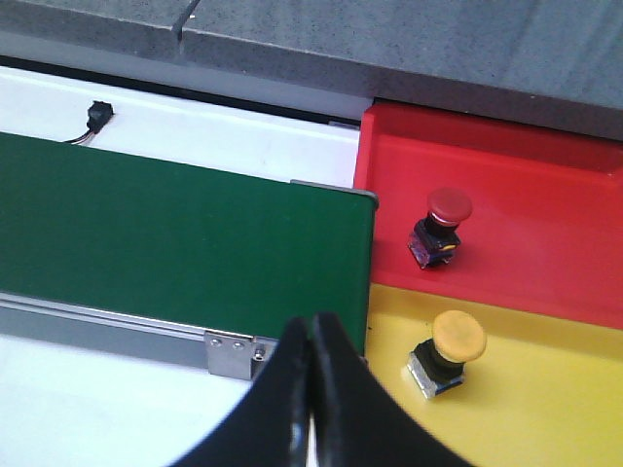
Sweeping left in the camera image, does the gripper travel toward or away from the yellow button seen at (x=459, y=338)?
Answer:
Away from
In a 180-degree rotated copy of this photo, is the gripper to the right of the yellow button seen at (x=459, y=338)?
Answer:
Yes
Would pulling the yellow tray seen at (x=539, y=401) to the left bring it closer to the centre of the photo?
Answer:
Yes
